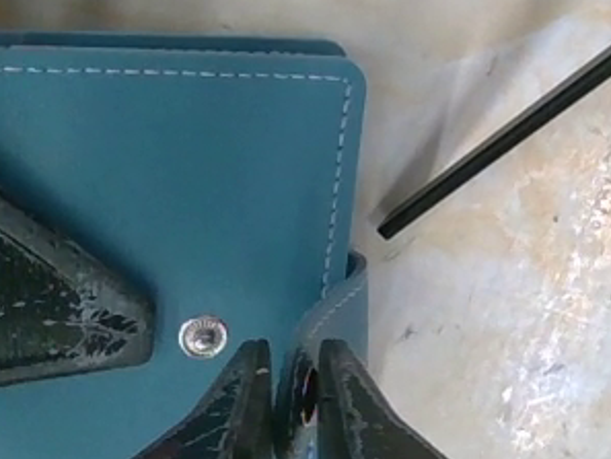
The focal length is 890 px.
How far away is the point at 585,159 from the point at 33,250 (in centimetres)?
10.7

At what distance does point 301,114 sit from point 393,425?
0.064m

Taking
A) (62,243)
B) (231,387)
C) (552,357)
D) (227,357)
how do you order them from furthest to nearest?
(552,357) → (227,357) → (62,243) → (231,387)

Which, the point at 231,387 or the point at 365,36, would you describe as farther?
the point at 365,36

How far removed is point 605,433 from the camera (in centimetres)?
18.7

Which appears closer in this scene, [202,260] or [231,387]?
[231,387]

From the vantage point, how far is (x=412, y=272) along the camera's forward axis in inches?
7.26

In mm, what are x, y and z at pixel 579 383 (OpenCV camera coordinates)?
(57, 32, 185)

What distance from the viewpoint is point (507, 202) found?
18.1 cm

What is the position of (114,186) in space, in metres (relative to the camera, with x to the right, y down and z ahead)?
(-0.031, -0.007, 0.147)

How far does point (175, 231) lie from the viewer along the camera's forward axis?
6.03 inches

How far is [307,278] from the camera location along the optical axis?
0.162 meters

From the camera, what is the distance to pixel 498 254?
7.19 inches

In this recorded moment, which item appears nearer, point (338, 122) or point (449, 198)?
point (338, 122)

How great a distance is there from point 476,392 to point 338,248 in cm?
5.0

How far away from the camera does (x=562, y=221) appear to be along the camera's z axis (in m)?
0.180

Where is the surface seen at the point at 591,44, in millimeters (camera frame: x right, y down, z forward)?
(57, -37, 175)

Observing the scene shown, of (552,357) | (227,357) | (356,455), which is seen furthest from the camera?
(552,357)

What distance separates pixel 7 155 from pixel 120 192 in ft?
0.061

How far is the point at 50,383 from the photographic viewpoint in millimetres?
158

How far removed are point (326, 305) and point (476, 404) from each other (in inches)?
1.94

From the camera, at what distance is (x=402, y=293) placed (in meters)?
0.185
